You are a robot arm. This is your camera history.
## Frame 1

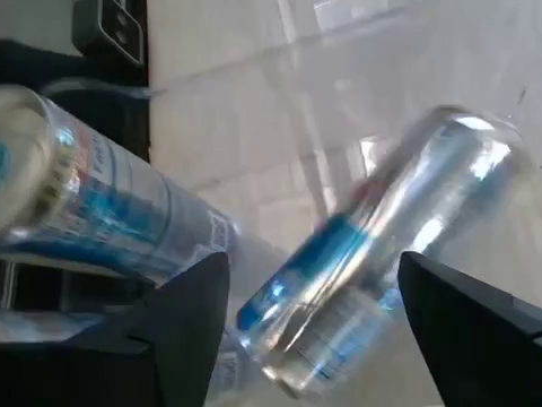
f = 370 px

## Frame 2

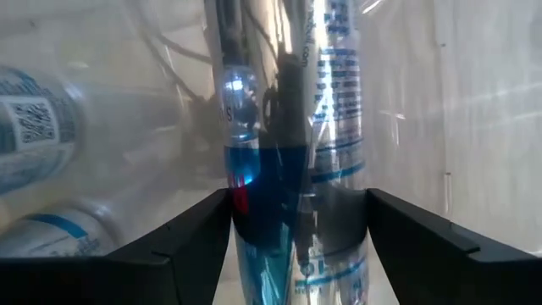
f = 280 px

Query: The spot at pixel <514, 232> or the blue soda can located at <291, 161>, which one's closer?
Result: the blue soda can located at <291, 161>
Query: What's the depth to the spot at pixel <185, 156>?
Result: ~14.1 centimetres
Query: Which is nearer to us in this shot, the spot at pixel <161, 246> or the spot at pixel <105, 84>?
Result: the spot at pixel <161, 246>
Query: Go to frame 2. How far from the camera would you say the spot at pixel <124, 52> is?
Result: ~13.1 centimetres
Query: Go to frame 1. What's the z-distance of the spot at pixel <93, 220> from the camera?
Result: ~12.4 centimetres
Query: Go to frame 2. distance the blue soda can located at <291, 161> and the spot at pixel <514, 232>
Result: ~15.4 centimetres
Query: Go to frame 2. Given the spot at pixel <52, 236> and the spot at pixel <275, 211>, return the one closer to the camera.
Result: the spot at pixel <275, 211>
